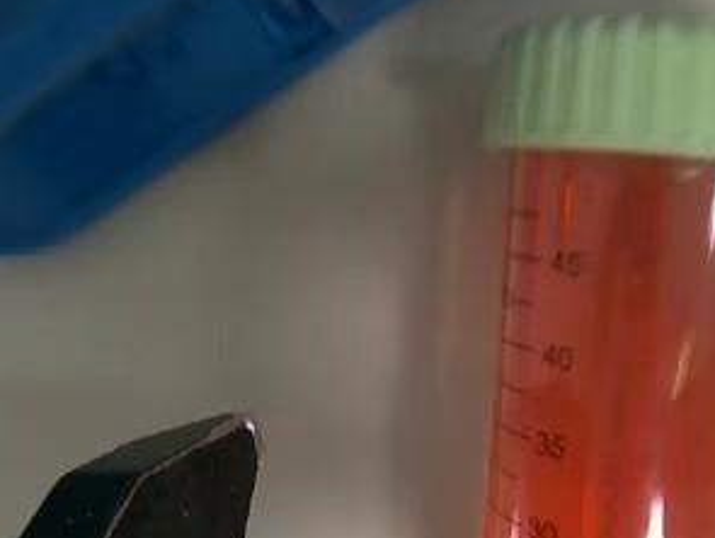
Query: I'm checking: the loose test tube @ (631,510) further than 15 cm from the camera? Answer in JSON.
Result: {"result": false}
